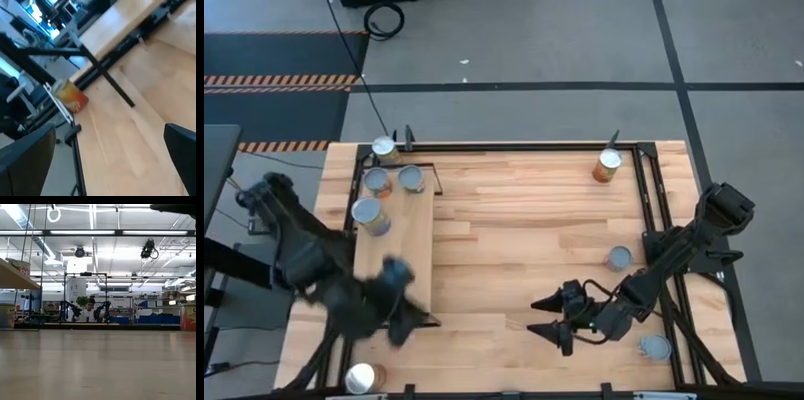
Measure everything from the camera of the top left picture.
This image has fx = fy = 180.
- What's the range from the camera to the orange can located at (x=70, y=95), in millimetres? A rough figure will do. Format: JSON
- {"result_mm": 506}
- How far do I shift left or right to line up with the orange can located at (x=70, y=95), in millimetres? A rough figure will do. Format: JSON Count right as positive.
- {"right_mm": -85}
